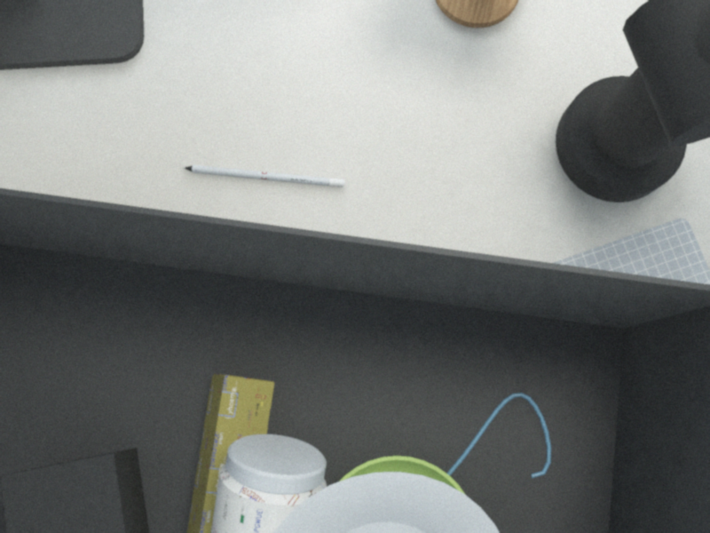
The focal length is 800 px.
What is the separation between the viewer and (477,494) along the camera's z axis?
69.1 cm

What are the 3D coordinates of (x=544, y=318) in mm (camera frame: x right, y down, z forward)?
(171, 47, 719)

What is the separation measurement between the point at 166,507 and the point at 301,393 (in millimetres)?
149

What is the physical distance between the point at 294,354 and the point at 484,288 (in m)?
0.191

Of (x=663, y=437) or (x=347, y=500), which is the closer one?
(x=347, y=500)

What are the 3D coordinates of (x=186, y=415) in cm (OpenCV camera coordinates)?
(-14.6, 12.9, 69.5)

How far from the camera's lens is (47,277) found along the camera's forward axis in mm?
712

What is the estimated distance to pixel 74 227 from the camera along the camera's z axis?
0.587m

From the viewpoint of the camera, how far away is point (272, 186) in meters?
0.736

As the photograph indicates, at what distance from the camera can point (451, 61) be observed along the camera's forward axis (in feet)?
2.501

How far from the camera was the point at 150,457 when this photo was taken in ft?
2.257

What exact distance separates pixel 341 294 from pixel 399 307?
54 mm

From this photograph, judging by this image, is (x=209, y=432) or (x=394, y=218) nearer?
(x=209, y=432)

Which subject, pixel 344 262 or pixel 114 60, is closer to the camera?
pixel 344 262

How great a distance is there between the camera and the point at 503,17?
76.4cm

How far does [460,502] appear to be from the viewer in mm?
571

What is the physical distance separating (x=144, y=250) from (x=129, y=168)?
0.125 meters
